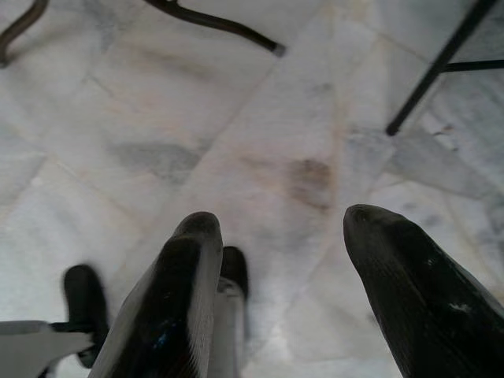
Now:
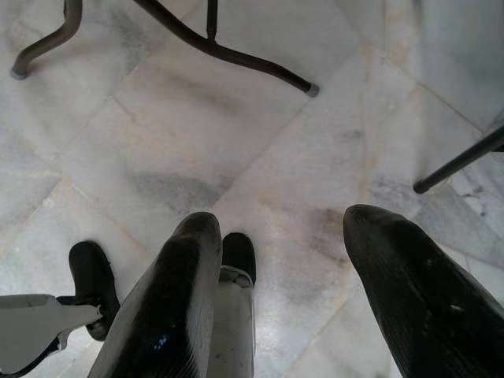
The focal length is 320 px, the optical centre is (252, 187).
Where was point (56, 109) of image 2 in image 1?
[37, 93]
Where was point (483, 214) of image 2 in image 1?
[455, 150]
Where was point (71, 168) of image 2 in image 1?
[55, 147]
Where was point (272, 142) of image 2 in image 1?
[246, 102]
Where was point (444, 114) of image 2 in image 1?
[407, 60]
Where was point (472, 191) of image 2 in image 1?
[441, 129]
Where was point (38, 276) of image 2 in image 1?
[31, 252]
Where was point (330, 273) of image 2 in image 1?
[313, 220]
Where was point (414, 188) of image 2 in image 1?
[386, 131]
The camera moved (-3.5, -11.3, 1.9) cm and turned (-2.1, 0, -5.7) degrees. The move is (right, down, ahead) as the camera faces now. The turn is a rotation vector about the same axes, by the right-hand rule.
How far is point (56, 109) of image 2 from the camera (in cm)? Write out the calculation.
Same point in image 1: (37, 93)
Lens distortion: small
With the camera's turn undone = (37, 93) rotated by (2.1, 0, 5.7) degrees = (45, 59)
Shift in y = 59 − 109 = -50 px
Pixels from centre = 59 − 187 = -128 px
Depth = (focal length × move down − pixels from centre × move ahead) / shift = (320 × (-11.3) − (-128) × 1.9) / (-50) = (-3616 − (-243.2)) / (-50) = -3372.8 / (-50) = 67.5 cm
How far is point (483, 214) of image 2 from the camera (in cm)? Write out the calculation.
Same point in image 1: (455, 150)
Lens distortion: small
With the camera's turn undone = (455, 150) rotated by (2.1, 0, 5.7) degrees = (459, 159)
Shift in y = 159 − 214 = -55 px
Pixels from centre = 159 − 187 = -28 px
Depth = (focal length × move down − pixels from centre × move ahead) / shift = (320 × (-11.3) − (-28) × 1.9) / (-55) = (-3616 − (-53.2)) / (-55) = -3562.8 / (-55) = 64.8 cm
